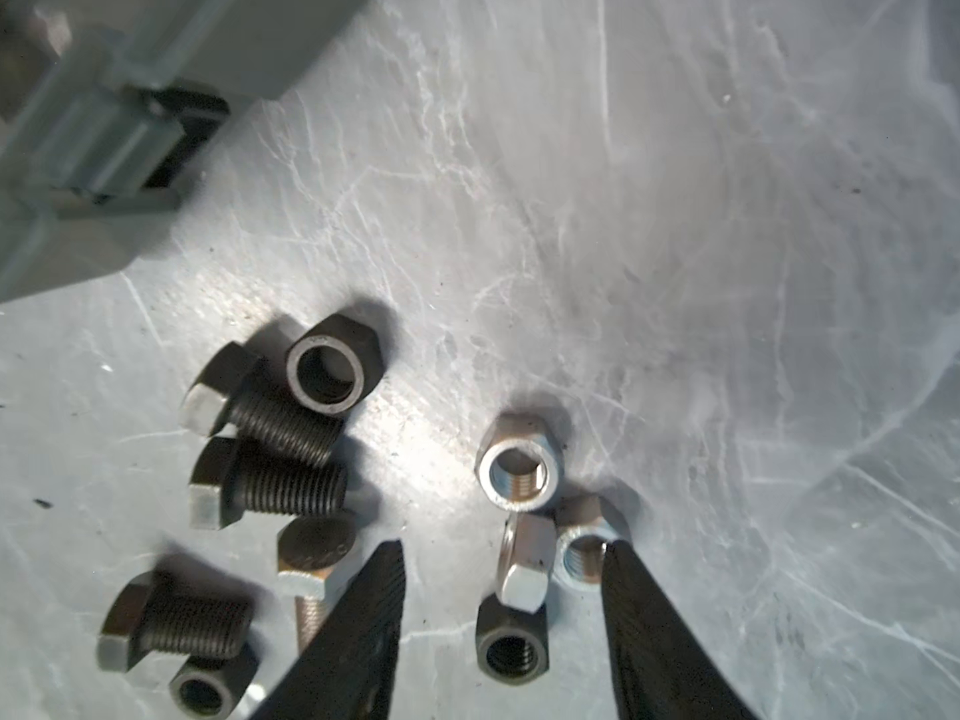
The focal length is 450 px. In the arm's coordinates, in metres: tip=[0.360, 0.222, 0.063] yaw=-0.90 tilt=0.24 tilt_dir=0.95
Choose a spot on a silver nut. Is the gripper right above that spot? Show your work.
Silver nut: at (519, 455)
Spot straight below the gripper: (508, 450)
Gap right in the image ≈ 0.003 m
Gap up in the image ≈ -0.004 m
Image right, in the arm's axes = (cos(yaw), sin(yaw)) = (cos(-0.90), sin(-0.90)) = (0.622, -0.783)
Image up, in the arm's axes = (-sin(yaw), cos(yaw)) = (0.783, 0.622)
Move = gap right × image right + gap up × image up = 0.003 × (0.622, -0.783) + (-0.004) × (0.783, 0.622) = (-0.001, -0.005) m
Goal = tip + move = (0.360, 0.222) + (-0.001, -0.005) = (0.359, 0.217) m
Length of the move = √((-0.001)² + (-0.005)²) = 0.005 m
Lined up (within 0.02 m)? 0.005 < 0.02, so yes
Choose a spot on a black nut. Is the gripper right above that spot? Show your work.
Black nut: at (510, 629)
Spot straight below the gripper: (508, 450)
Gap right in the image ≈ 0.001 m
Gap up in the image ≈ -0.055 m
Image right, in the arm's axes = (cos(yaw), sin(yaw)) = (cos(-0.90), sin(-0.90)) = (0.622, -0.783)
Image up, in the arm's axes = (-sin(yaw), cos(yaw)) = (0.783, 0.622)
Move = gap right × image right + gap up × image up = 0.001 × (0.622, -0.783) + (-0.055) × (0.783, 0.622) = (-0.042, -0.035) m
Goal = tip + move = (0.360, 0.222) + (-0.042, -0.035) = (0.318, 0.187) m
Length of the move = √((-0.042)² + (-0.035)²) = 0.055 m
Lined up (within 0.02 m)? 0.055 ≥ 0.02, so no
